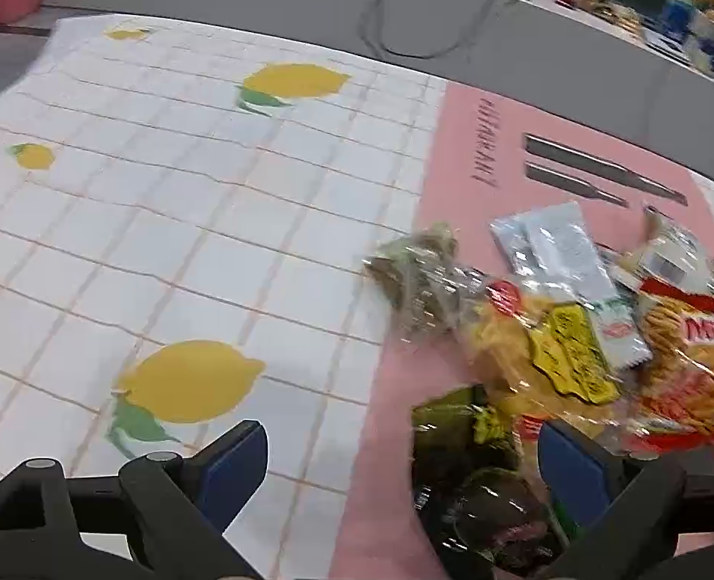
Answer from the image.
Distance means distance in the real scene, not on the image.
**Question:** Length of the straight line joining the spot at [306, 267] and the spot at [194, 418]? A rough figure will do. Tell me briefly.
**Answer:** Straight line: 115mm.

**Question:** What's the depth of the spot at [534, 57] in this frame? A rough figure will do. Answer in a sentence.
**Answer:** The depth is 1370mm.

**Question:** How far back from the lens is the spot at [194, 418]? A rough figure will do. Answer in a sentence.
**Answer:** I'd estimate 241mm.

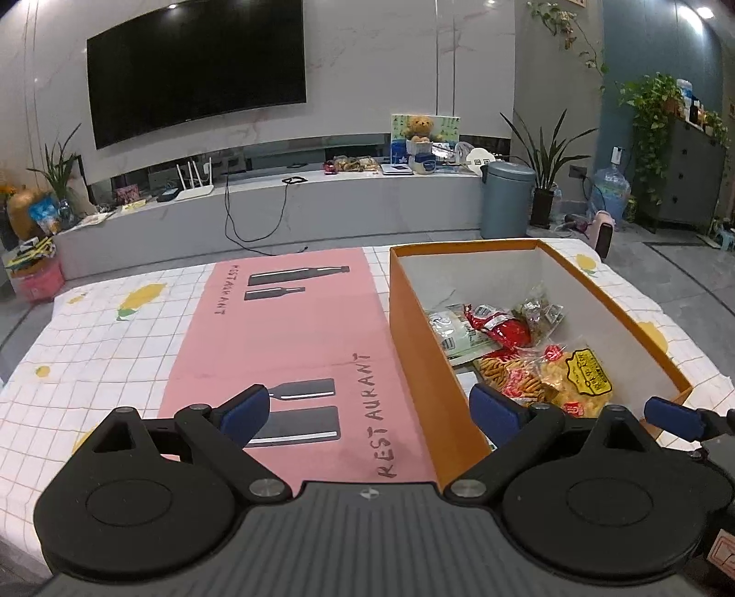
**Question:** Length of the straight line joining the spot at [457, 416] and the spot at [217, 65]? A rough figure will do. Tell me briefly.
**Answer:** Straight line: 1727mm.

**Question:** What's the depth of the spot at [457, 416] in this frame? A rough figure will do. Answer in a sentence.
**Answer:** The depth is 217mm.

**Question:** How far back from the lens is the spot at [561, 86]? A rough figure will do. Answer in a sentence.
**Answer:** I'd estimate 1516mm.

